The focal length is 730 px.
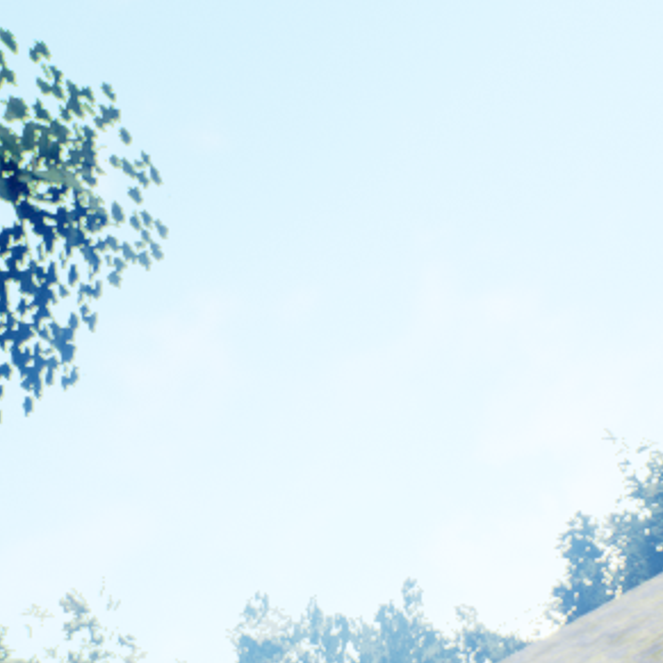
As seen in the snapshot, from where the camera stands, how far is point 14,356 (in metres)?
11.4

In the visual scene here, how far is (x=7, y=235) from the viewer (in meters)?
10.9

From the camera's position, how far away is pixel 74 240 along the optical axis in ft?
37.5

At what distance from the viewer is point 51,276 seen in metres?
12.2
